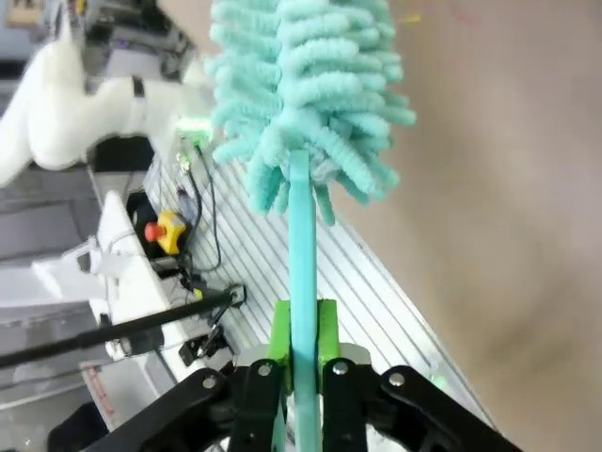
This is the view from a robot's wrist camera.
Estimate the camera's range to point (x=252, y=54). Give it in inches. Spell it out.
five inches
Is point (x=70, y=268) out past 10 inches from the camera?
yes
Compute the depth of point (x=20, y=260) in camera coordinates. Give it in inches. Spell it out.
one hundred inches
